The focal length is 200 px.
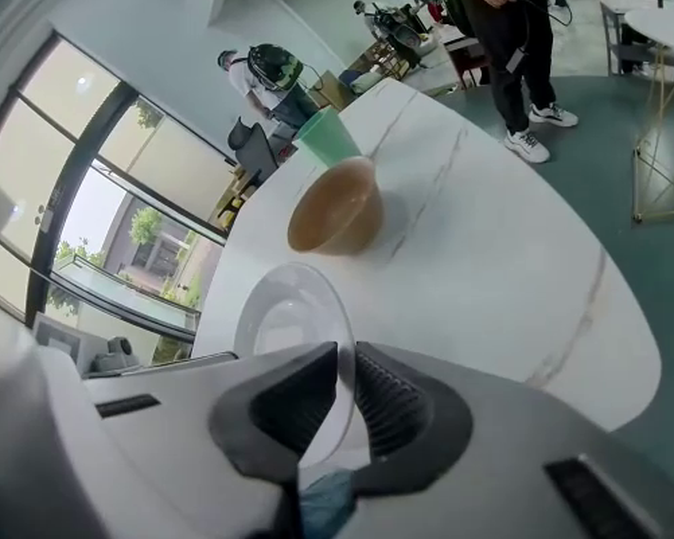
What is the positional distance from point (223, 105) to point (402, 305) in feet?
9.637

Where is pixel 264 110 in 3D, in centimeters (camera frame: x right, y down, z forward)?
(-68.0, -140.0, 145.4)

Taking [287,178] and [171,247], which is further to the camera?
[171,247]

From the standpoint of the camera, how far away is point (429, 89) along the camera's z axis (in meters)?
1.830

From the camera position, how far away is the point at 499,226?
0.387 feet

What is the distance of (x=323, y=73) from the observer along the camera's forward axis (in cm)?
224.3

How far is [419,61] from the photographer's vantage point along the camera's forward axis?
2.319 m

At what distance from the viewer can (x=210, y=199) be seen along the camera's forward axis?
2.373 meters

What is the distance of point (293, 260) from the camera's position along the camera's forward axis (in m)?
0.292

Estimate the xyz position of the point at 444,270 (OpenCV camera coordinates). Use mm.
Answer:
(79, 2, 139)

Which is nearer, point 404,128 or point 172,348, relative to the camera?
point 404,128

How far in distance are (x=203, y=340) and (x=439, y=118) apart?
0.625 metres

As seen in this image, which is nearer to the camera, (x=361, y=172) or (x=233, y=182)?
(x=361, y=172)

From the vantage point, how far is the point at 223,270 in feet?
1.750

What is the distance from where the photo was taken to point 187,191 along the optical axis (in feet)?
7.143

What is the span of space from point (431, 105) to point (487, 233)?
232 millimetres

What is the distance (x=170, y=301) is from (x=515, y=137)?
4343mm

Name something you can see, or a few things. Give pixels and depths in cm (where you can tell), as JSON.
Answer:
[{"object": "plate", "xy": [287, 321]}, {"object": "bowl", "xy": [332, 207], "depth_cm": 23.8}]
